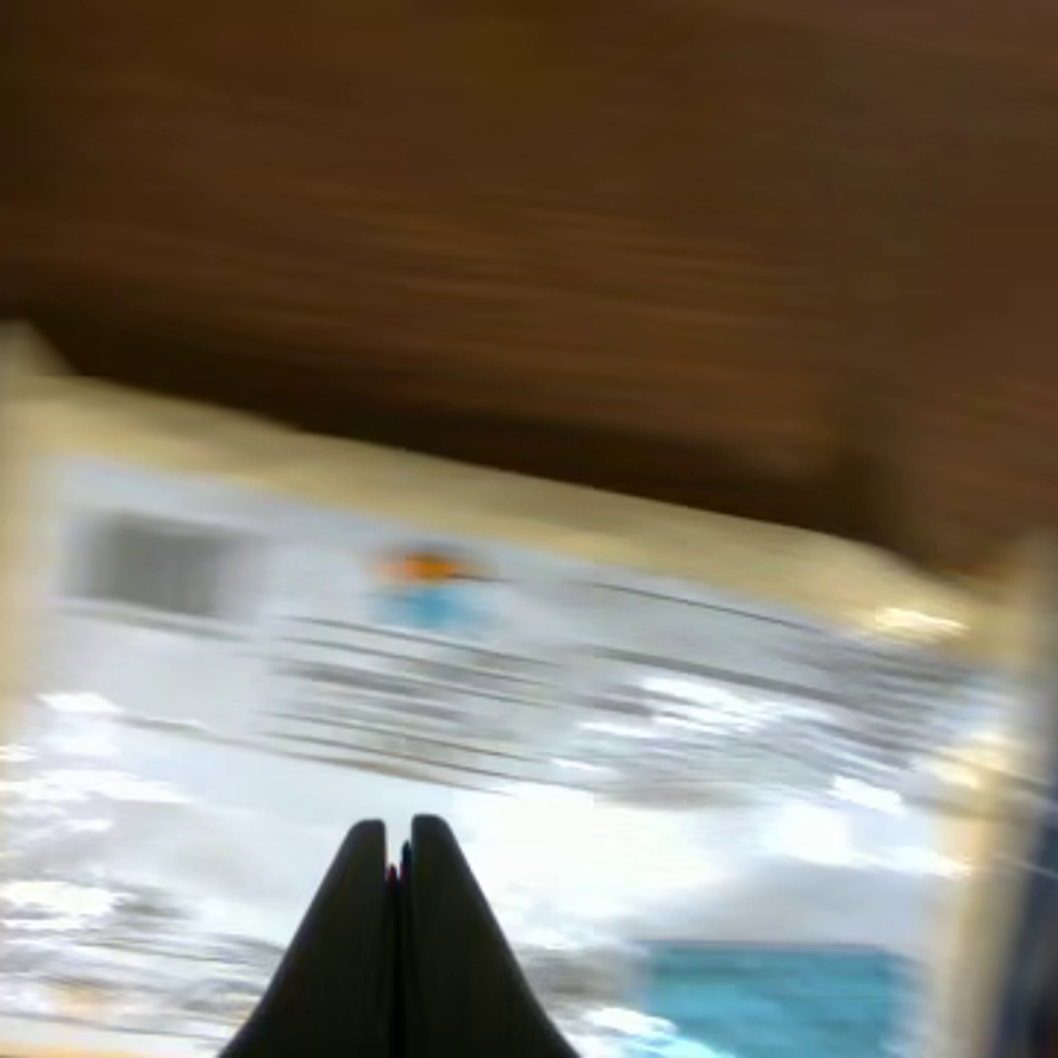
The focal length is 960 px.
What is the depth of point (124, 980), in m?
0.19
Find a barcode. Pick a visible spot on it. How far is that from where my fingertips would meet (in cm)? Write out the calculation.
Where the fingertips would meet: at (397, 867), depth ≈ 9.5 cm
Barcode: at (160, 562), depth ≈ 18.9 cm
Ahead = object depth − fingertip depth = 18.9 − 9.5 = 9.4 cm
Right of the fingertips ≈ -4.8 cm
Down from the fingertips ≈ -2.7 cm
Straight-line distance = √(ahead² + right² + down²) = √(9.4² + (-4.8)² + (-2.7)²) = 10.9 cm
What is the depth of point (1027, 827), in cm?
21.8
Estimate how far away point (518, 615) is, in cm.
19.9
